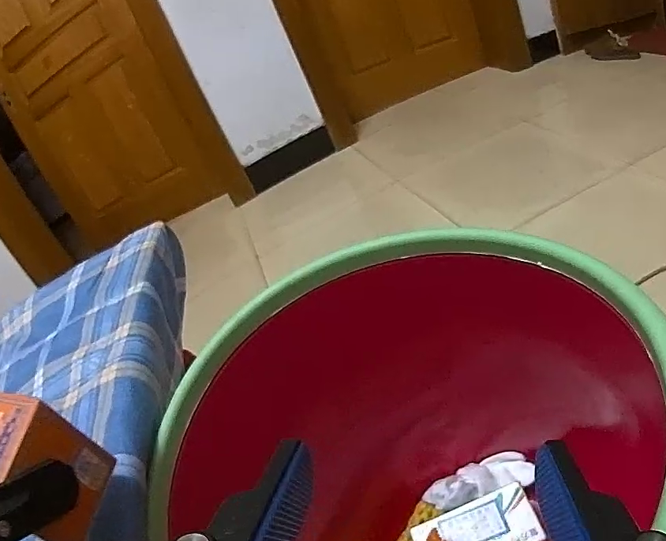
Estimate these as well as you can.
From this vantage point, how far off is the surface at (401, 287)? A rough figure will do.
0.27 meters
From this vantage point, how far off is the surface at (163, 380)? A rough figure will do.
0.27 meters
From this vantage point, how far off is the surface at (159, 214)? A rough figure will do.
2.11 meters
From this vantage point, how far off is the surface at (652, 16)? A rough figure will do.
1.92 meters
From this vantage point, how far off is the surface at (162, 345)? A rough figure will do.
0.30 meters
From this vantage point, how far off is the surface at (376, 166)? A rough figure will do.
1.67 meters
